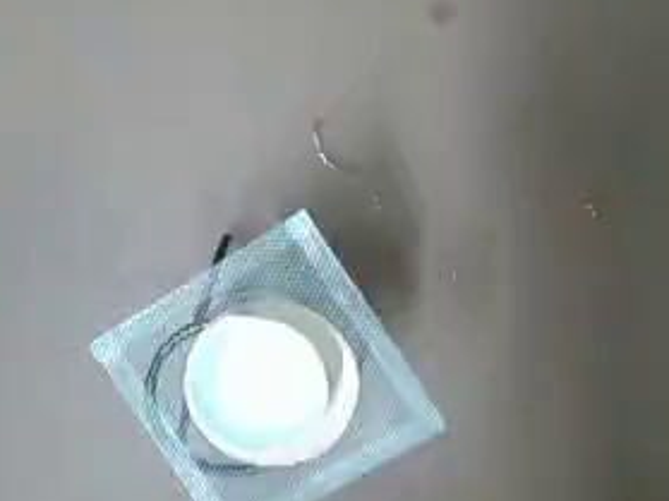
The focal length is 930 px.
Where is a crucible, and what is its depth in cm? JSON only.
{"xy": [264, 379], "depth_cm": 43.0}
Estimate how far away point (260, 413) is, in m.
0.433
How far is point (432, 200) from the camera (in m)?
0.560
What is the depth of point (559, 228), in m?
0.563
